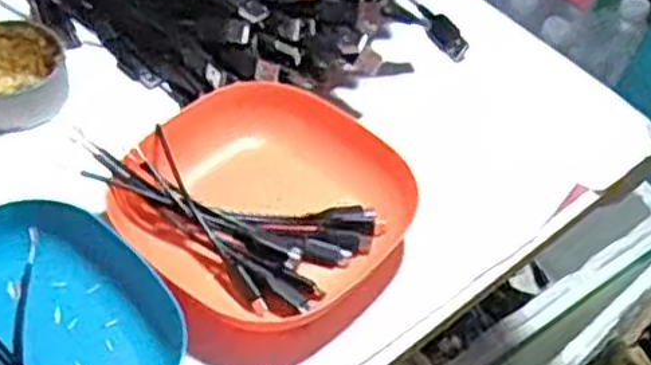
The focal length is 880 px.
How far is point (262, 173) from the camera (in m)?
0.443
